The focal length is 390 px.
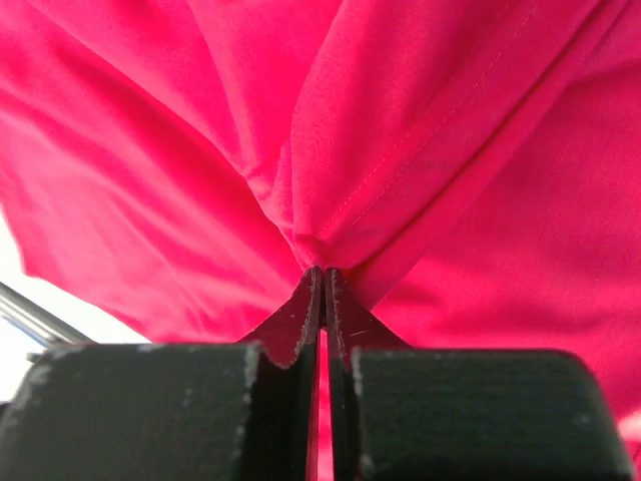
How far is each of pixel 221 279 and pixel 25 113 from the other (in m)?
0.175

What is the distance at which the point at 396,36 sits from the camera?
0.378ft

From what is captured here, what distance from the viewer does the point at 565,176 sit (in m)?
0.123

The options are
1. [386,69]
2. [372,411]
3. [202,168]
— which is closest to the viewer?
[372,411]

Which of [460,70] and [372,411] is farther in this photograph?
[460,70]

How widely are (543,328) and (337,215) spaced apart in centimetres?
8.7

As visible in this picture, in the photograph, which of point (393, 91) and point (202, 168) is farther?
point (202, 168)

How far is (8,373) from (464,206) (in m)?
0.565

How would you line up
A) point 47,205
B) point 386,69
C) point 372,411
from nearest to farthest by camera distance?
point 372,411 → point 386,69 → point 47,205

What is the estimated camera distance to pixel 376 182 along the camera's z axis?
0.140 m

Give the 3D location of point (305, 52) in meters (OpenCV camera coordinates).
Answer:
(-0.007, -0.070, 0.143)

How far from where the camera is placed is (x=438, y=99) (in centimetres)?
12.7

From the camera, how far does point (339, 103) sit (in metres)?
0.128

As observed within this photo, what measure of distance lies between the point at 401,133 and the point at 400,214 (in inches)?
1.12

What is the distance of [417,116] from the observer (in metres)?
0.131

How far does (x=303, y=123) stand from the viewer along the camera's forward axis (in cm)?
13.5

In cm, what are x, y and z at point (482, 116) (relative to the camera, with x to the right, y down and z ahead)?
(5.0, -4.0, 12.4)

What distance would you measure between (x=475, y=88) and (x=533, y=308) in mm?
81

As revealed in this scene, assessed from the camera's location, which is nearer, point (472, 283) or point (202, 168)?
point (472, 283)

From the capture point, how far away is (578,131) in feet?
0.382

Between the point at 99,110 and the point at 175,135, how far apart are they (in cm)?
5.5

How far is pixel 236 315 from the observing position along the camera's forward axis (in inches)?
9.11

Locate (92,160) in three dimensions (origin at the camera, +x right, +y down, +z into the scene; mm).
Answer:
(-145, -51, 242)
